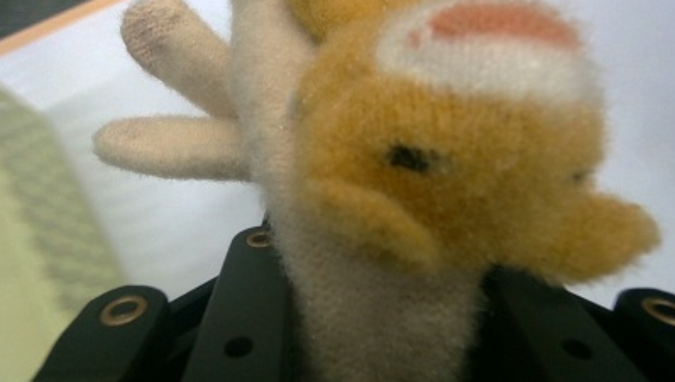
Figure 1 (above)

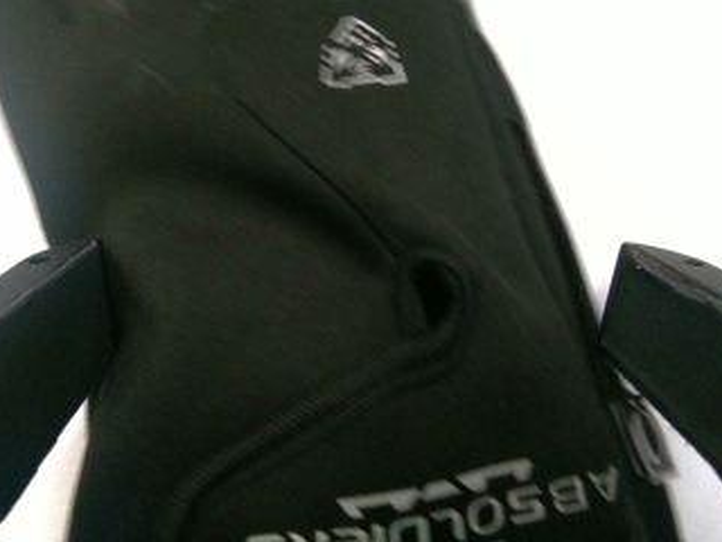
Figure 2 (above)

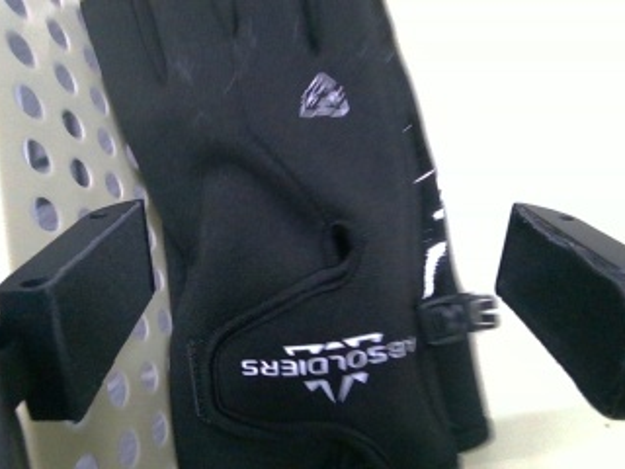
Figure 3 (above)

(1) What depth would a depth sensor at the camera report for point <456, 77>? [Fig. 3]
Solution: About 6.2 inches
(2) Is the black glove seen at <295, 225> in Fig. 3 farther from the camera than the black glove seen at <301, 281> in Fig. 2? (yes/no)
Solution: Yes
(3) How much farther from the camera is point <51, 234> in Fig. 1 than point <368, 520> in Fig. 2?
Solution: 3.8 inches
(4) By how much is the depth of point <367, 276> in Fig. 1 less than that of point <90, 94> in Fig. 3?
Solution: 2.8 inches
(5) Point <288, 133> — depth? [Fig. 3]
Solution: About 5.0 inches
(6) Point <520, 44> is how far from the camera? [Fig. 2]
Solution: About 4.8 inches
